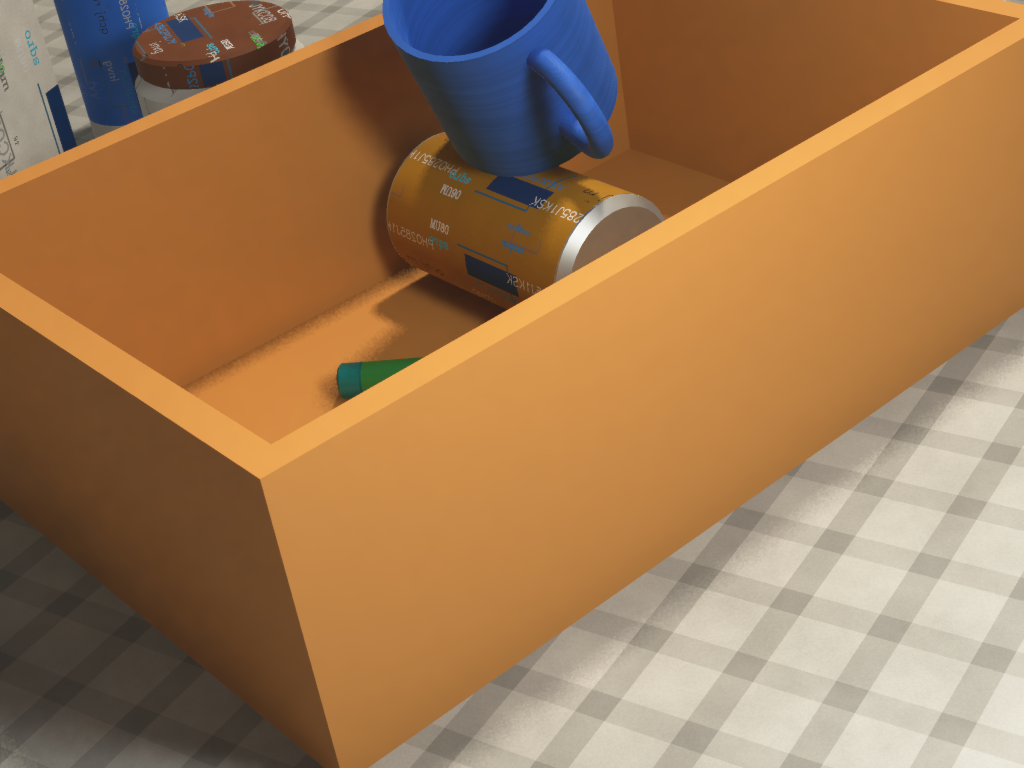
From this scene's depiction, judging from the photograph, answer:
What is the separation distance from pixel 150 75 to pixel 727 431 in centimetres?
38.6

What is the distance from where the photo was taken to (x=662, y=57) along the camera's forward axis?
85.5 centimetres

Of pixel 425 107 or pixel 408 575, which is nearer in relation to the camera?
pixel 408 575

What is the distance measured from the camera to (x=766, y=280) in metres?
0.613

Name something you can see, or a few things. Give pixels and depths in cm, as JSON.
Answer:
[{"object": "mug", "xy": [510, 78], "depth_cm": 69.5}]

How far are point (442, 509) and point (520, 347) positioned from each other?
2.19 inches

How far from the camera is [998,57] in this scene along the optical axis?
2.166ft

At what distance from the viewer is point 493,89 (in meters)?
0.699

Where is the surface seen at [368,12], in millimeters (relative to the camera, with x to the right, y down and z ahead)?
(-93, -240, 1140)

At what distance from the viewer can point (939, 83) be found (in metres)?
0.644

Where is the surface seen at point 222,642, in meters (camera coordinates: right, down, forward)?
(-0.096, 0.086, 0.585)

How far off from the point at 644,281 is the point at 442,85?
0.567 feet

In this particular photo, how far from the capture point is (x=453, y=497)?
0.546 m

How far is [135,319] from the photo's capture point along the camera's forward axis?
2.442ft

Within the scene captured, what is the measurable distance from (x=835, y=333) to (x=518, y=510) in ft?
0.509

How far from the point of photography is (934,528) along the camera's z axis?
620mm

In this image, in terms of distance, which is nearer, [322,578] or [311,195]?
[322,578]

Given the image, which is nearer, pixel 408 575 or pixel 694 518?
pixel 408 575
